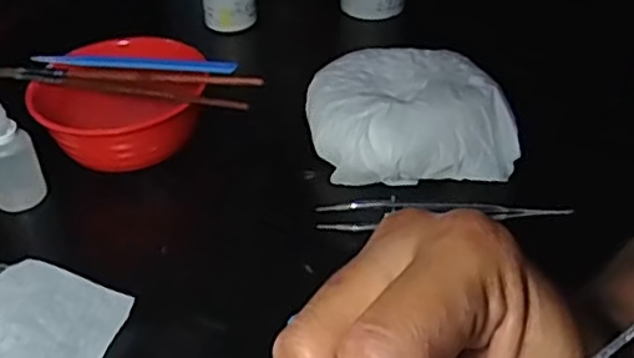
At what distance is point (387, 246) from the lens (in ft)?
0.68

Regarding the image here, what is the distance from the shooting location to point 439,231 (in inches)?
7.60

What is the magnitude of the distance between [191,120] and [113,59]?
80 mm

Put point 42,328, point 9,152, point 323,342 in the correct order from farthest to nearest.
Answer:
point 9,152, point 42,328, point 323,342

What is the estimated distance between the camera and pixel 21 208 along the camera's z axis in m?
0.43

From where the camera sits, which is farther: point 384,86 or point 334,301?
point 384,86

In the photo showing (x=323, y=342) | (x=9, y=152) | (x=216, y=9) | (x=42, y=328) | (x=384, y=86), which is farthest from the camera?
(x=216, y=9)

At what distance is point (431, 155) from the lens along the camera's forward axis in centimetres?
41.8

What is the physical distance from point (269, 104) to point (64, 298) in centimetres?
25.8

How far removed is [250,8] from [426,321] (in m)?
0.46

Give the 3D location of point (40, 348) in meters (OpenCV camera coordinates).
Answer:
(-0.129, 0.078, 0.337)

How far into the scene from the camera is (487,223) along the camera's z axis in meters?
0.19

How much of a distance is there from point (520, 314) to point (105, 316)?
0.753ft

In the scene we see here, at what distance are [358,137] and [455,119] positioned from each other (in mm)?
59

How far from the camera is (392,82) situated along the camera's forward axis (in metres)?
0.46

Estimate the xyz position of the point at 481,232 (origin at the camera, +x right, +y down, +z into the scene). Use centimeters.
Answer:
(4.3, 1.4, 18.9)

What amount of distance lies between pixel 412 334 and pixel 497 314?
3.0 centimetres

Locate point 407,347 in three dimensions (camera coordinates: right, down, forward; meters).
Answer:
(0.021, 0.038, 0.167)

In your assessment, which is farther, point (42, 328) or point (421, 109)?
point (421, 109)

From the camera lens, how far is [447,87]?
0.44 metres

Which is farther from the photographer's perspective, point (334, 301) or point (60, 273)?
point (60, 273)

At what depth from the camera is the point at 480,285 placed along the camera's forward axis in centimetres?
18.2

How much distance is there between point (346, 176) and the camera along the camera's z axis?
17.01 inches
